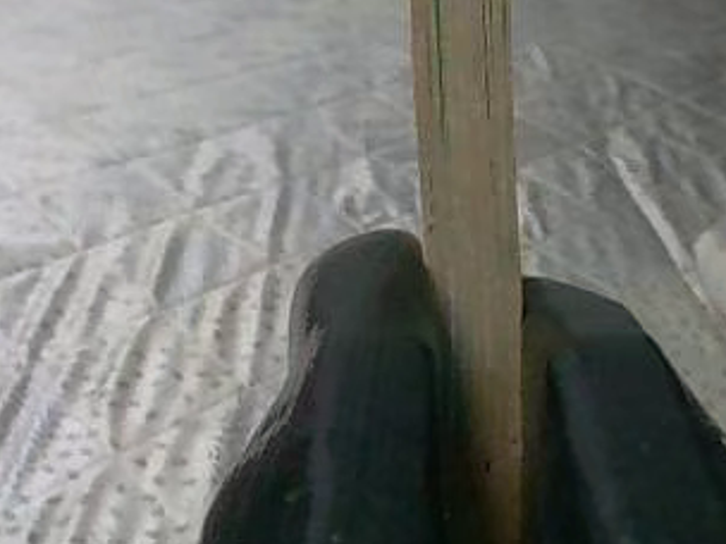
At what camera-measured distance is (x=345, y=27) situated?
1108 millimetres

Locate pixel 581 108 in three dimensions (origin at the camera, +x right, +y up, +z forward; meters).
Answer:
(0.226, 0.171, 1.003)

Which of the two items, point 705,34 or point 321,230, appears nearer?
point 321,230

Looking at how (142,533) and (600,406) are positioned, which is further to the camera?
(142,533)

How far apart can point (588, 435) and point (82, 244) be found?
70.9 cm

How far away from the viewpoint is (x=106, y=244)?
742 millimetres

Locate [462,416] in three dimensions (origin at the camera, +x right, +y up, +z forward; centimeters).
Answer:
(0.8, -1.2, 8.3)

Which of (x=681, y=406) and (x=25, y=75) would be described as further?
(x=25, y=75)

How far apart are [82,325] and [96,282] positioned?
0.05 metres

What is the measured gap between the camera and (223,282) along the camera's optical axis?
717mm

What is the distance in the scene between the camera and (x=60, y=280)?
703 millimetres

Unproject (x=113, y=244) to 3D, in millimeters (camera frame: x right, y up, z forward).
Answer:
(-189, 21, 742)

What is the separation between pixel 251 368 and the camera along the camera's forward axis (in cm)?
64.7

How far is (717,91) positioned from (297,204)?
536 mm

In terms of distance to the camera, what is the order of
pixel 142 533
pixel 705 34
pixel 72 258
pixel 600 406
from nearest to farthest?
1. pixel 600 406
2. pixel 142 533
3. pixel 72 258
4. pixel 705 34

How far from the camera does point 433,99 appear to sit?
88 mm

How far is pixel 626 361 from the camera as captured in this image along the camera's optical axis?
7.4cm

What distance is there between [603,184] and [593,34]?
1.144ft

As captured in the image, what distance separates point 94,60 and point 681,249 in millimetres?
596

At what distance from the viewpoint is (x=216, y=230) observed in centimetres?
76.9

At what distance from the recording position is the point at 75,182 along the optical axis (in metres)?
0.80

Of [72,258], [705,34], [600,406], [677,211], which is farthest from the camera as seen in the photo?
[705,34]

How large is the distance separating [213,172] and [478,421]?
77.3cm
